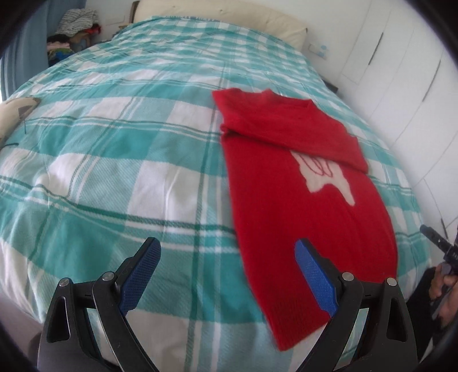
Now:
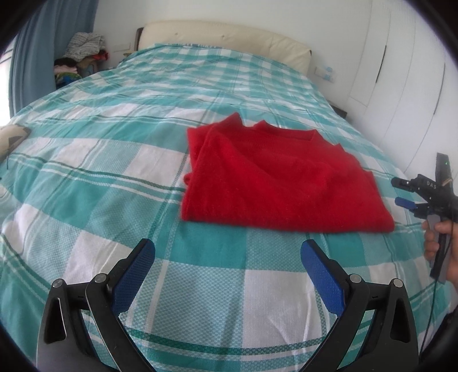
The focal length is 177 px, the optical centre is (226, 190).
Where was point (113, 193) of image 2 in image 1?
[165, 134]
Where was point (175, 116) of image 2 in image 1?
[197, 81]
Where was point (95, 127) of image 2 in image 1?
[123, 88]
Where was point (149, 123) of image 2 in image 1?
[176, 85]
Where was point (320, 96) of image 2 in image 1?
[313, 71]
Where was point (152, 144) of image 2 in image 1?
[185, 101]
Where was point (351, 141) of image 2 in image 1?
[339, 112]
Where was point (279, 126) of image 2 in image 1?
[281, 94]
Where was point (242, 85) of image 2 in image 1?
[241, 57]
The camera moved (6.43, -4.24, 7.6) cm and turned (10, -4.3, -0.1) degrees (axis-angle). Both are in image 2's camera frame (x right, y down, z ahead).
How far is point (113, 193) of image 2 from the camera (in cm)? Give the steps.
Same point in image 1: (165, 134)
Lens distortion: too large to triangulate
Depth ≈ 18.3 cm
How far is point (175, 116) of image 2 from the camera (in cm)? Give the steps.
Same point in image 1: (197, 81)
Lens distortion: too large to triangulate
Depth ≈ 33.0 cm
